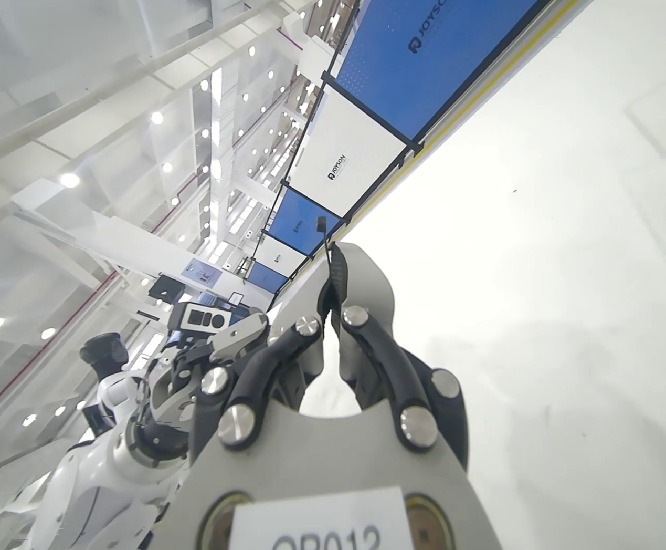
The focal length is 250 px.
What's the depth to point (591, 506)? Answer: 10 centimetres.
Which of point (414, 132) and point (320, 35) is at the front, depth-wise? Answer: Point (414, 132).
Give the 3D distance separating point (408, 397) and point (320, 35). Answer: 790 centimetres.
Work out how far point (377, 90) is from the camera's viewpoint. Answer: 189 centimetres.
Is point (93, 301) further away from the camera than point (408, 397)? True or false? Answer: True.
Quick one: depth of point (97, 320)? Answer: 516 centimetres.
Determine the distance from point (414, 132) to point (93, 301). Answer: 656 centimetres.
